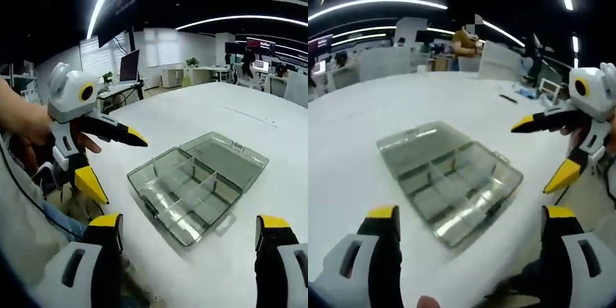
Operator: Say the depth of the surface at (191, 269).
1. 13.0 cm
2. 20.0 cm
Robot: 1
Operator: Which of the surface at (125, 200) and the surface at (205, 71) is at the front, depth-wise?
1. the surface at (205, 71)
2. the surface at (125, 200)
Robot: 2
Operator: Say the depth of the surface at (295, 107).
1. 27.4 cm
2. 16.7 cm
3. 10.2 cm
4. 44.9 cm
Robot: 4
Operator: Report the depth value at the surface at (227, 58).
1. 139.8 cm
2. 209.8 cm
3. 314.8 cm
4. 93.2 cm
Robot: 3
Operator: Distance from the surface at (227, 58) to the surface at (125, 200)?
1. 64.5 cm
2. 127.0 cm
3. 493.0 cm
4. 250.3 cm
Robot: 3
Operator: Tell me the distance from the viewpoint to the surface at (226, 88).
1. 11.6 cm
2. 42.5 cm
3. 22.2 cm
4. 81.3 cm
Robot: 4
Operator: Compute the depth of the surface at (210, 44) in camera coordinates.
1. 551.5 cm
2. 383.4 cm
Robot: 2
